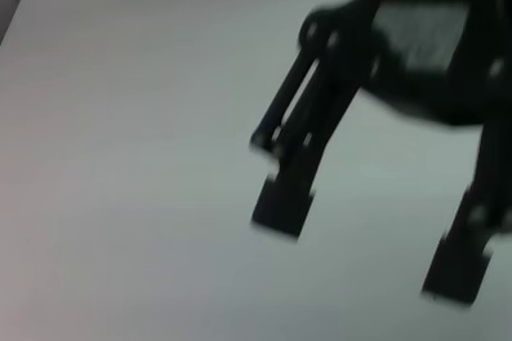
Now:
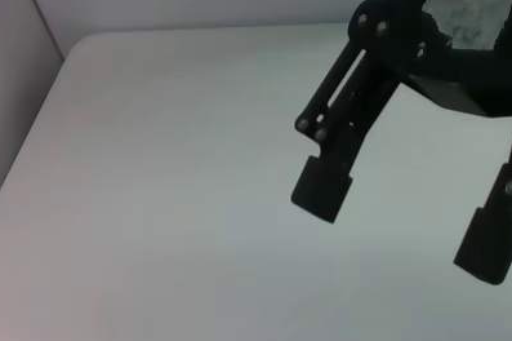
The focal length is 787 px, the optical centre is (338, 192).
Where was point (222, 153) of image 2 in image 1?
[190, 96]
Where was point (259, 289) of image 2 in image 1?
[233, 238]
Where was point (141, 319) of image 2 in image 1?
[111, 272]
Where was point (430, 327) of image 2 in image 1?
[410, 271]
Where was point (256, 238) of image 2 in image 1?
[228, 185]
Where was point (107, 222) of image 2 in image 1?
[72, 172]
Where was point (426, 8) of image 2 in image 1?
moved
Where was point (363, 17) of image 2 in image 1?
moved
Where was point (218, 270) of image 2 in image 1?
[190, 219]
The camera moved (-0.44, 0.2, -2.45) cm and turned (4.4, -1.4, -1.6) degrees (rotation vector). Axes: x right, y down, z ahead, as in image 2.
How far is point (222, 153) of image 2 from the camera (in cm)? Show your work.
Same point in image 1: (190, 96)
Lens distortion: small
Without the rotation = (190, 96) rotated by (-4.4, 1.4, 1.6) degrees = (213, 153)
Shift in x = 213 - 222 = -9 px, too small to triangulate
Depth by eye ≈ 72.2 cm
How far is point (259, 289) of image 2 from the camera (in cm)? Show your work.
Same point in image 1: (233, 238)
Lens distortion: small
Without the rotation = (233, 238) rotated by (-4.4, 1.4, 1.6) degrees = (250, 296)
Shift in x = 250 - 259 = -9 px, too small to triangulate
Depth by eye ≈ 61.6 cm
